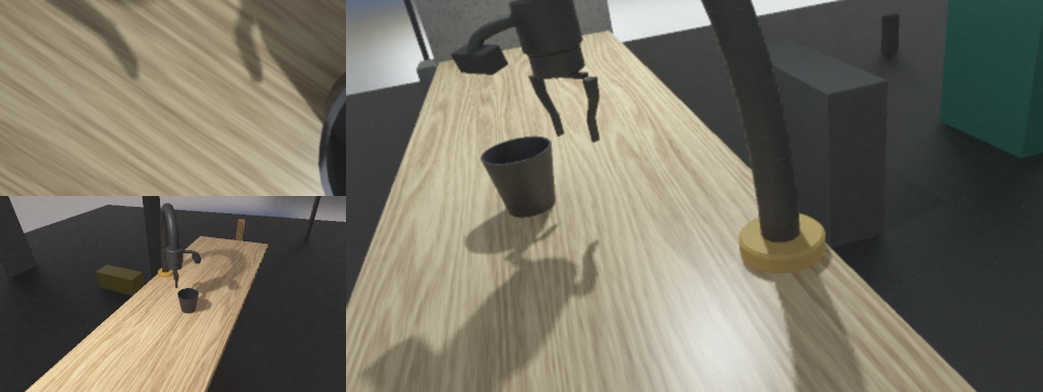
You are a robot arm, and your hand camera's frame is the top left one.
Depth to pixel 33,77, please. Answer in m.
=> 0.242 meters from the camera.
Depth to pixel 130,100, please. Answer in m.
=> 0.225 meters from the camera.
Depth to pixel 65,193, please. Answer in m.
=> 0.253 meters from the camera.
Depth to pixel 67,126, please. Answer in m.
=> 0.242 meters from the camera.
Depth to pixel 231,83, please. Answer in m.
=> 0.202 meters from the camera.
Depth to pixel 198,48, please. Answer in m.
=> 0.205 meters from the camera.
